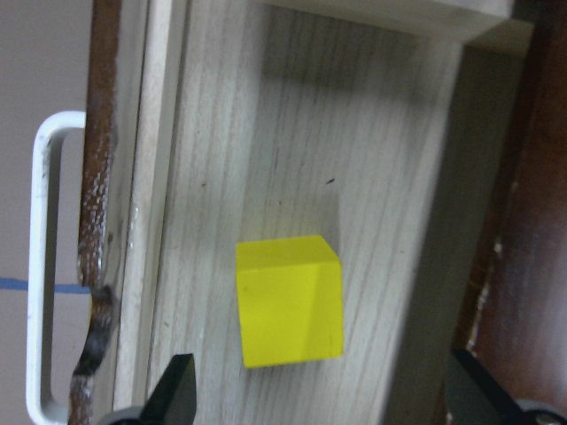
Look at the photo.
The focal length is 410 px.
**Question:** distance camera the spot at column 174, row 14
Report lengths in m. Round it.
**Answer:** ~0.17 m

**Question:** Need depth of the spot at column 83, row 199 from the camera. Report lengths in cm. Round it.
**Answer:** ~15 cm

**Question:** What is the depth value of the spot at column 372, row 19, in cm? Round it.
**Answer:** ~20 cm

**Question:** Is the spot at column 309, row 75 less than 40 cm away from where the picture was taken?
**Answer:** yes

